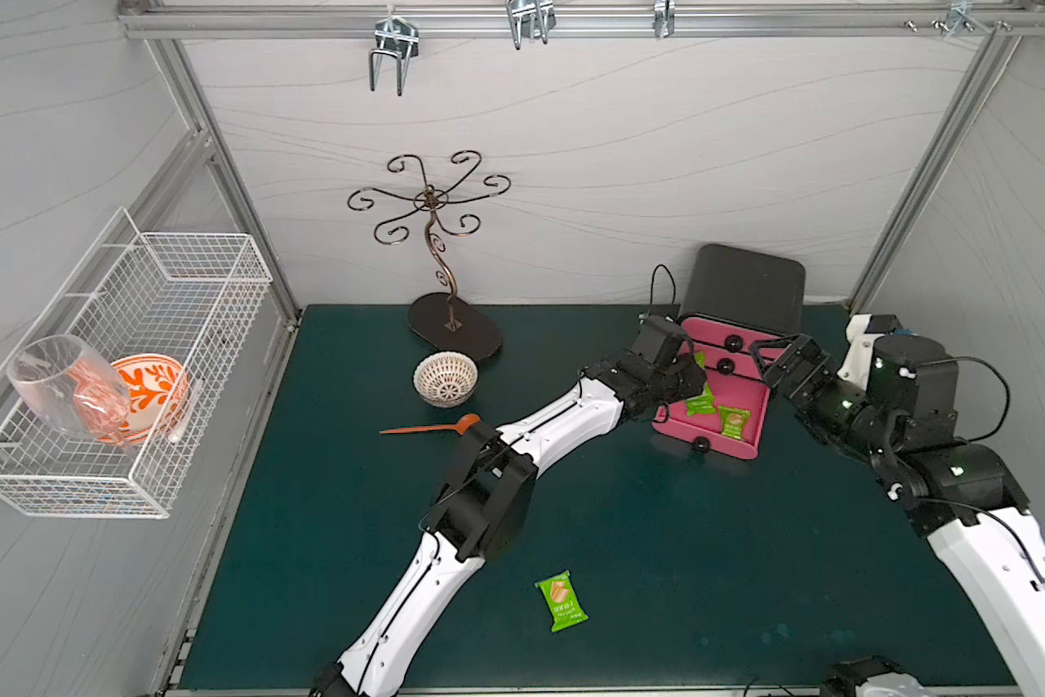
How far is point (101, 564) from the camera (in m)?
0.735
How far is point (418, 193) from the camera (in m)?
0.961
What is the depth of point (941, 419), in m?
0.528
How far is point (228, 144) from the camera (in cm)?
98.6
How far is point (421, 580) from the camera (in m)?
0.647
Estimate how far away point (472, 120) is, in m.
0.978
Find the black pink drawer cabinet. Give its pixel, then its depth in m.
(740, 299), 1.043 m
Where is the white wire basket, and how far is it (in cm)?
(104, 407), 56.1 cm
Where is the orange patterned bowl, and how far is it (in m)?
(157, 387), 0.687 m
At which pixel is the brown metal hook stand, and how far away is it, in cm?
(452, 323), 119.1 cm
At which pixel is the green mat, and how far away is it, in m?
(620, 570), 0.894 m
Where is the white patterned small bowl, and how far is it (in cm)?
(444, 380), 110.4 cm
